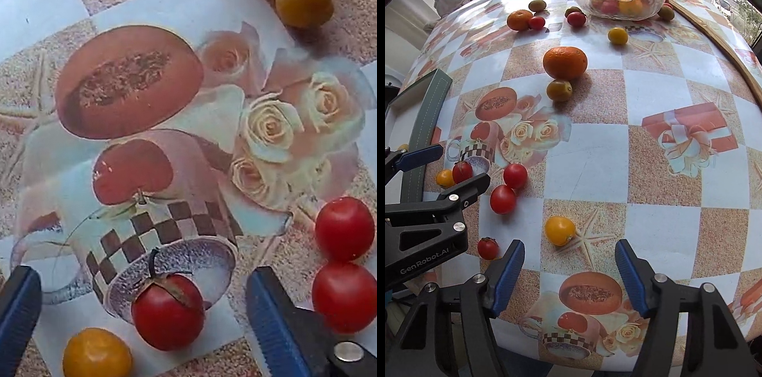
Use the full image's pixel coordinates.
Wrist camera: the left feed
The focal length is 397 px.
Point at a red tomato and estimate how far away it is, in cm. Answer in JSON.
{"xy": [168, 312], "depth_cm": 10.6}
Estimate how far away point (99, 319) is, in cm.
12.4
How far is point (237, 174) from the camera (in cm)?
12.9
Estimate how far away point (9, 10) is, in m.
0.147
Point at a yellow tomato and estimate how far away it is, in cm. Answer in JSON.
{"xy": [97, 360], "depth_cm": 10.6}
